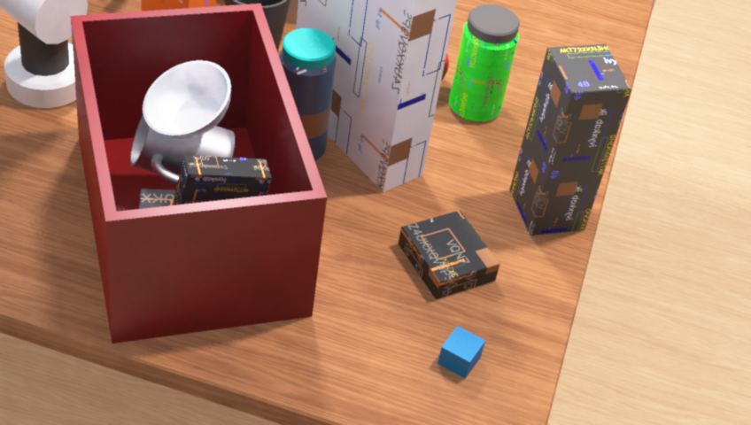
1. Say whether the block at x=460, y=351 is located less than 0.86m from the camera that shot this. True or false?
false
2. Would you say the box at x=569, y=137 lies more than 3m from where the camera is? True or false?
false
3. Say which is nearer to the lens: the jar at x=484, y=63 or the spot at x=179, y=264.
spot at x=179, y=264
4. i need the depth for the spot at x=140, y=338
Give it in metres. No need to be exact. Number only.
1.2
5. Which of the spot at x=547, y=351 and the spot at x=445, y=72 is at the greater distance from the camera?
spot at x=445, y=72
